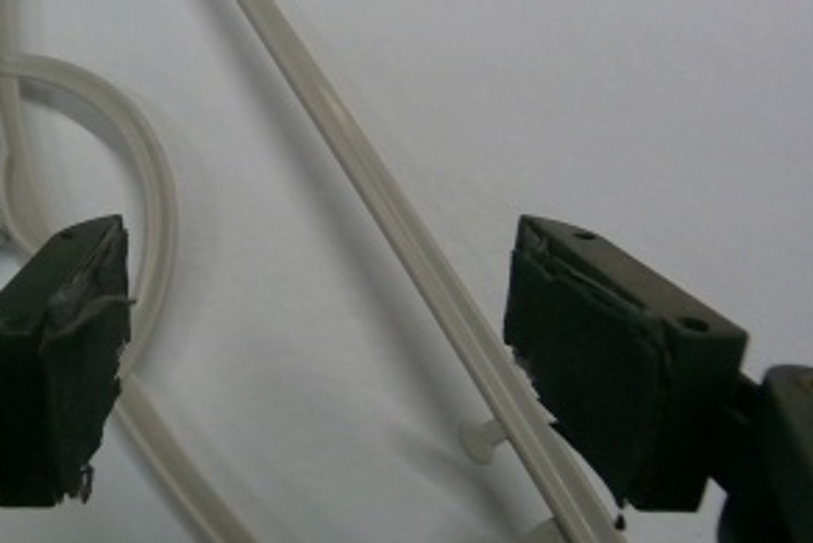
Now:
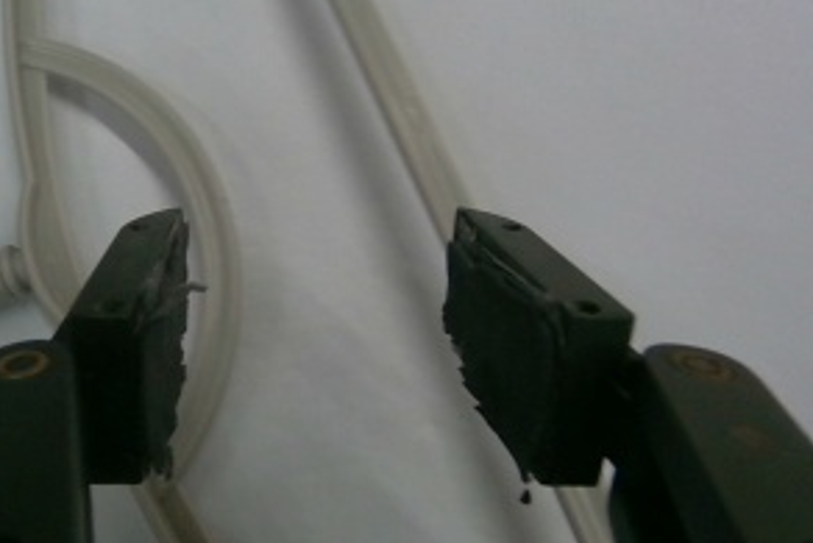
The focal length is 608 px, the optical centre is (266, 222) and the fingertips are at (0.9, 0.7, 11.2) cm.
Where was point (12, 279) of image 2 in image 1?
out of view
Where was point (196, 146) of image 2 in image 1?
[143, 125]
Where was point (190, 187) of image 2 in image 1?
[141, 163]
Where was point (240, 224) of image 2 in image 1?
[178, 177]
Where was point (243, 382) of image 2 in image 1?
[187, 300]
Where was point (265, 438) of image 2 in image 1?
[211, 342]
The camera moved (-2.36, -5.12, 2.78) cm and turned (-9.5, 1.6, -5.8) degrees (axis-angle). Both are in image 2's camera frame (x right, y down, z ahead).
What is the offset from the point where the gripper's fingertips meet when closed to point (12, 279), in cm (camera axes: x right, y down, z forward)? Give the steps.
Same point in image 1: out of view, so can't triangulate
Depth by eye ≈ 15.0 cm
Right of the camera = (x − centre x) × depth / focal length = (12 − 266) × 15.0 / 608 = -6.3 cm
Down from the camera = (y − centre y) × depth / focal length = (279 − 222) × 15.0 / 608 = 1.4 cm
Offset = (right, down, depth) − fingertips = (-6.3, 1.4, 15.0) − (0.9, 0.7, 11.2) = (-7.2, 0.7, 3.8) cm
If I closed now, would that point be between the fingertips? no
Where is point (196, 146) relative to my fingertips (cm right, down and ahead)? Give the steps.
Same point in image 1: (143, 125)
Lens distortion: small
Without the rotation = (143, 125) rotated by (9.5, -1.6, 5.8) degrees = (136, 3)
Disparity in y = 3 − 146 = -143 px
Pixels from centre = 3 − 222 = -219 px
Depth = (focal length × move down − pixels from centre × move ahead) / disparity = (608 × (-5.12) − (-219) × 2.78) / (-143) = (-3112.96 − (-608.82)) / (-143) = -2504.14 / (-143) = 17.5 cm
Right of the camera = (x − centre x) × depth / focal length = (196 − 266) × 17.5 / 608 = -2.0 cm
Down from the camera = (y − centre y) × depth / focal length = (146 − 222) × 17.5 / 608 = -2.2 cm
Offset = (right, down, depth) − fingertips = (-2.0, -2.2, 17.5) − (0.9, 0.7, 11.2) = (-2.9, -2.9, 6.3) cm
If I closed now, would that point be between the fingertips? no
